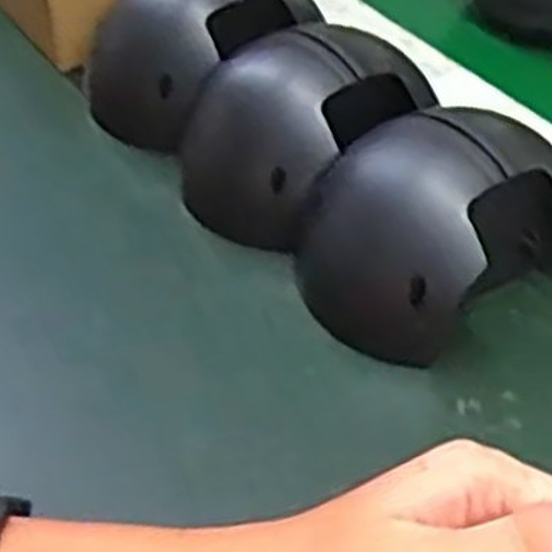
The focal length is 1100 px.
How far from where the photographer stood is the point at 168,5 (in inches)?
21.02

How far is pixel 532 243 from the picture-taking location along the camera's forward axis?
1.460 feet

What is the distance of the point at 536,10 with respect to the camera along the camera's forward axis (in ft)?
2.004

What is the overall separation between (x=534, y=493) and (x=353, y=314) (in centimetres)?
14.9

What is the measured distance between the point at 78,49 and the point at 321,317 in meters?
0.210

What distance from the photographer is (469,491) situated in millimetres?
303

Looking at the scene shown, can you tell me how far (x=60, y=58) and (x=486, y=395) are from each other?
0.293 meters

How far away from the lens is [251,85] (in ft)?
1.621

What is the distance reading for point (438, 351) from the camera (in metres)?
0.429

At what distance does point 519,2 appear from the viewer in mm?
610

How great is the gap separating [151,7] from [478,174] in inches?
7.95

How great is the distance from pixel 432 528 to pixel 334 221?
0.606ft

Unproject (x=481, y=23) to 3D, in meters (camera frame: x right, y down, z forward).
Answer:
(0.122, -0.150, 0.640)

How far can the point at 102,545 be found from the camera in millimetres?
315

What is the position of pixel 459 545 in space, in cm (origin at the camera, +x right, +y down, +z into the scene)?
(4.8, 7.1, 29.3)

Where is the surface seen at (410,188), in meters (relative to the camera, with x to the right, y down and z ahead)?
(0.054, -0.035, 0.437)

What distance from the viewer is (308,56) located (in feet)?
1.582
